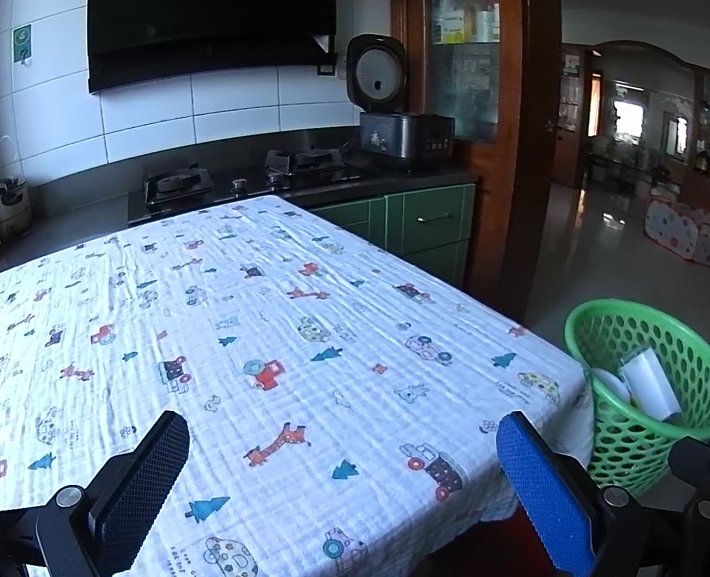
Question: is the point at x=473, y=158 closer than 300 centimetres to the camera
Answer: Yes

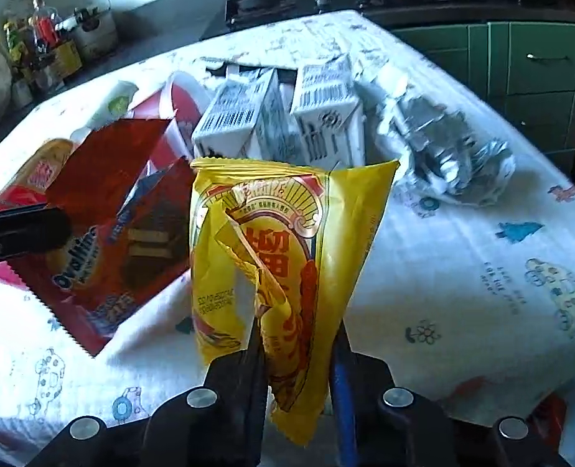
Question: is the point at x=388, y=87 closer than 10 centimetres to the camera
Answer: No

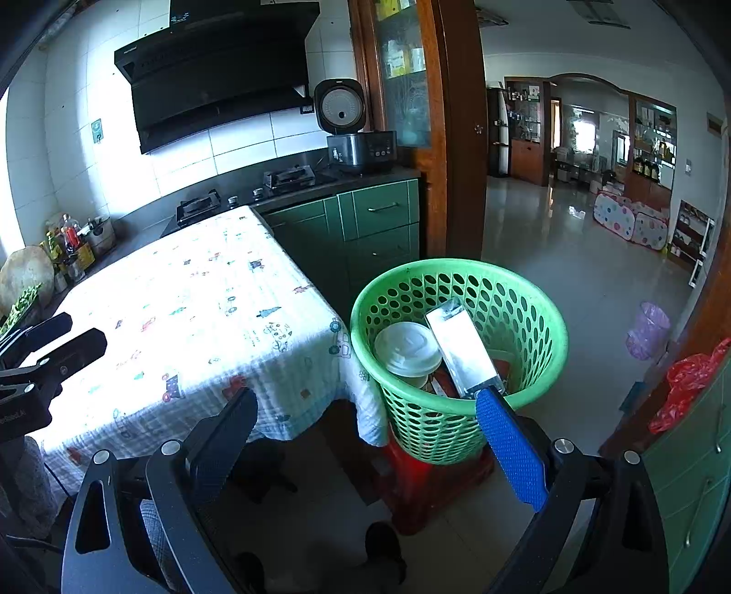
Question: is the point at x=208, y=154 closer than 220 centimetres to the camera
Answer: Yes

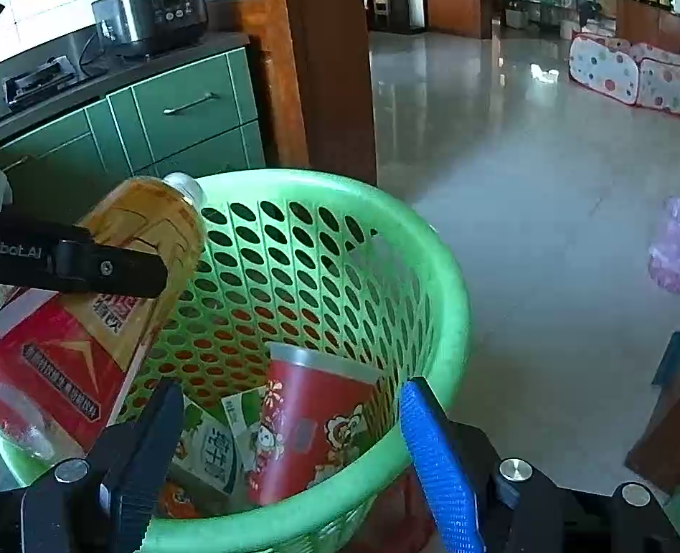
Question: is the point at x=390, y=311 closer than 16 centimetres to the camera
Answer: No

